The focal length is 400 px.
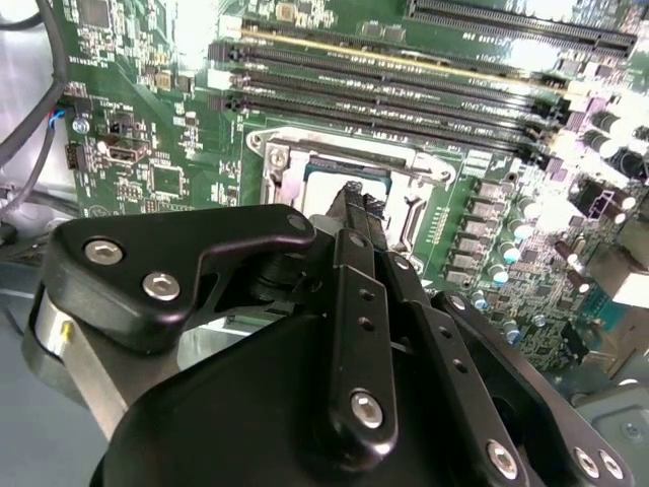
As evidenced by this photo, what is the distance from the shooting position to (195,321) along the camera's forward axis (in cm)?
9.1

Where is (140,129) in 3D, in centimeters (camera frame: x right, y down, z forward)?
(-9.0, -5.5, 19.7)

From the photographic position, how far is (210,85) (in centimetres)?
16.6

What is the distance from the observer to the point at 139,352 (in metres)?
0.070

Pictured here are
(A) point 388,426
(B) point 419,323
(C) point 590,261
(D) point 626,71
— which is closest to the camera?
(A) point 388,426

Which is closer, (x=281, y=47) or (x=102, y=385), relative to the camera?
(x=102, y=385)

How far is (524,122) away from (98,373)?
18.5 cm

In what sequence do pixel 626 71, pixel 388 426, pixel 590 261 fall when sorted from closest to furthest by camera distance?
1. pixel 388 426
2. pixel 626 71
3. pixel 590 261

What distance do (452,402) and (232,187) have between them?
0.537 ft

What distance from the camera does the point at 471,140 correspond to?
18.6cm

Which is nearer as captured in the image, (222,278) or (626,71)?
(222,278)

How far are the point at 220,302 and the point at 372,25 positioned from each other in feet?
0.435

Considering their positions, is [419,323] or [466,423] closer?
[466,423]

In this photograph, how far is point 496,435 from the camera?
0.068 meters

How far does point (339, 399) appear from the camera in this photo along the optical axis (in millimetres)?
61

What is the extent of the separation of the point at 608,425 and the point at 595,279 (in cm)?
7.1

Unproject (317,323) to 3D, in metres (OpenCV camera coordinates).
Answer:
(-0.001, 0.018, 0.087)

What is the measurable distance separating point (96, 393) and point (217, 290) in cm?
3.5

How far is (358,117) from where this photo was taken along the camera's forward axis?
183mm

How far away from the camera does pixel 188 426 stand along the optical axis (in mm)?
56

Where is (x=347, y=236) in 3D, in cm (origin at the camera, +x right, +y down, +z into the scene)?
(0.7, -0.1, 11.8)

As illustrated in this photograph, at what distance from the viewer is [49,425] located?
18.7 cm

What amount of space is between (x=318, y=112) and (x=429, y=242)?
0.090 metres
